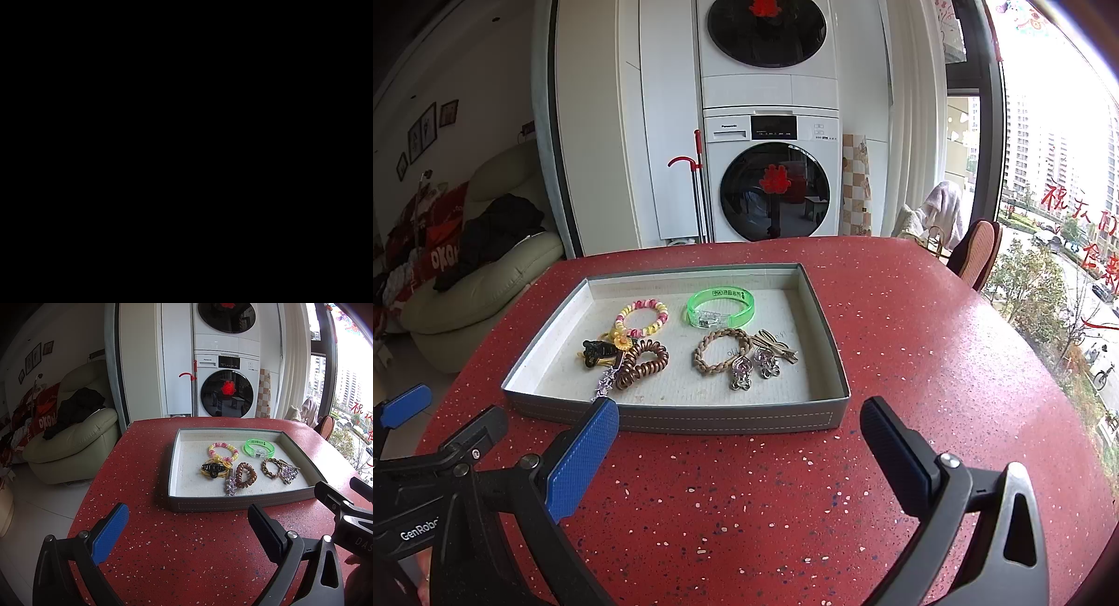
Q: Estimate how far from the lens the jewelry tray at x=677, y=418 is.
A: About 181 millimetres
Q: How far is the spot at pixel x=915, y=266 from me, looking through this camera?
A: About 400 millimetres
Q: Along the viewing direction, how far away is the spot at pixel x=875, y=535?
A: About 121 millimetres
Q: Verify: the spot at pixel x=951, y=439 has smaller depth from the camera than the spot at pixel x=654, y=161. True or false?
A: True
Q: Which is farther out, the spot at pixel x=598, y=105 or the spot at pixel x=845, y=111?
A: The spot at pixel x=845, y=111
Q: How far off is the spot at pixel x=608, y=420 from whoever took this picture?
A: About 95 millimetres
